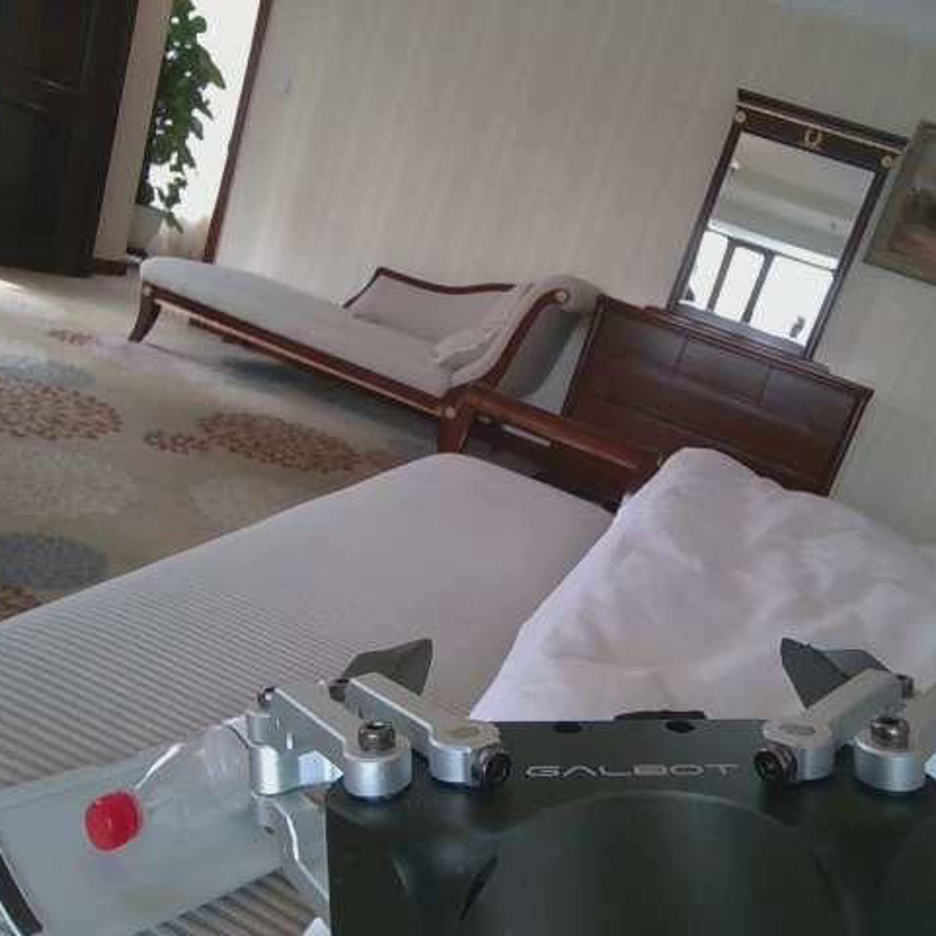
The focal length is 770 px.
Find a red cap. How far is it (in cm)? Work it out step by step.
Position in the image: (116, 819)
Edge pixels: (104, 794), (123, 847)
Span in the image = √((123 - 104)² + (847 - 794)²) = 56 px
Actual span ≈ 3.4 cm
Depth = focal length × actual span / span in the image = 770 × 3.4 / 56 = 46.8 cm
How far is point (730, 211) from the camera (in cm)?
340.5
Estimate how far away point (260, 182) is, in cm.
386.3
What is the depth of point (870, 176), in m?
3.265
